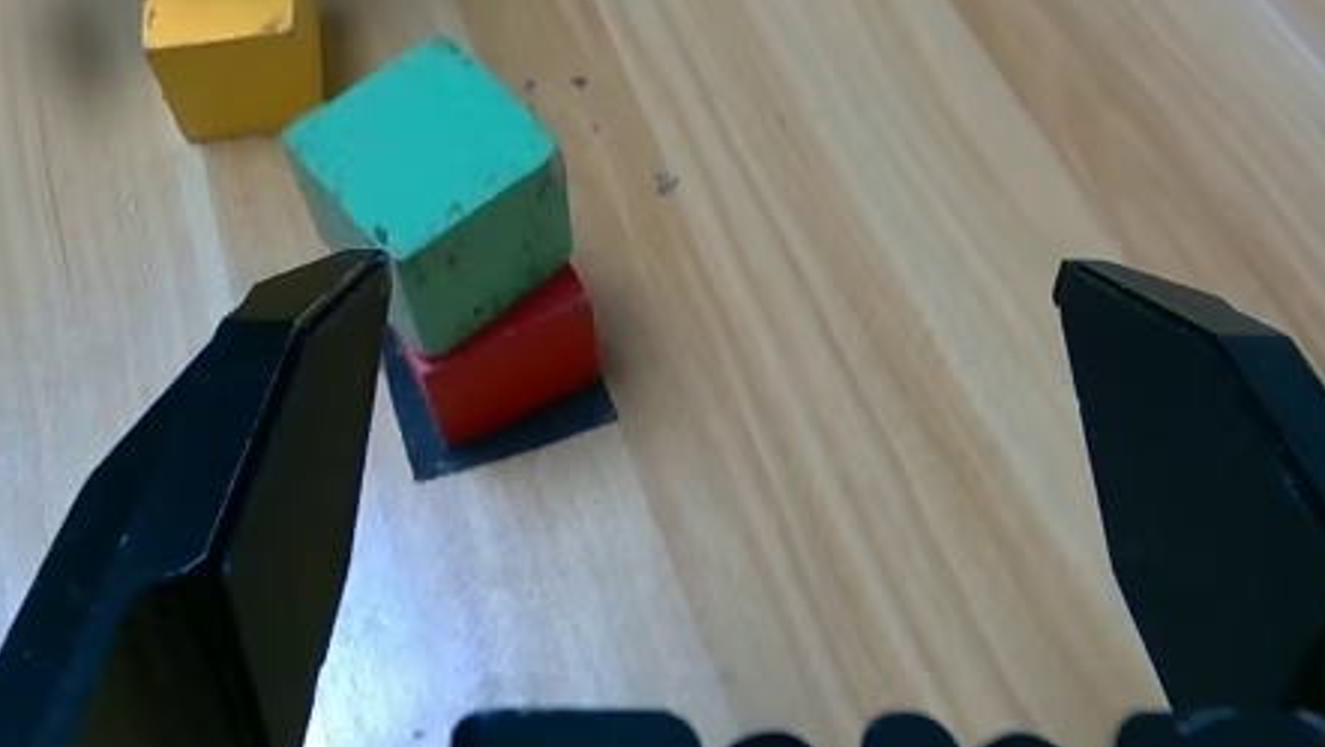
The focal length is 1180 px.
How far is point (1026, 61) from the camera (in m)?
0.34
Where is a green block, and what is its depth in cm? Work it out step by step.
Position in the image: (424, 163)
Opposite edges: (361, 82), (518, 298)
Size in pixels = sqrt((518 - 361)^2 + (298 - 82)^2) = 267 px
True size: about 5.4 cm
Distance = focal length * true size / size in pixels = 1180 * 5.4 / 267 = 23.9 cm
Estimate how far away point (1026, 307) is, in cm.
29.2
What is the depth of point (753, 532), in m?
0.26
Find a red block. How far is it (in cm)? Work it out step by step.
Position in the image: (532, 358)
Opposite edges: (427, 397), (593, 320)
Size in pixels = sqrt((593 - 427)^2 + (397 - 320)^2) = 183 px
True size: about 4.0 cm
Distance = focal length * true size / size in pixels = 1180 * 4.0 / 183 = 25.8 cm
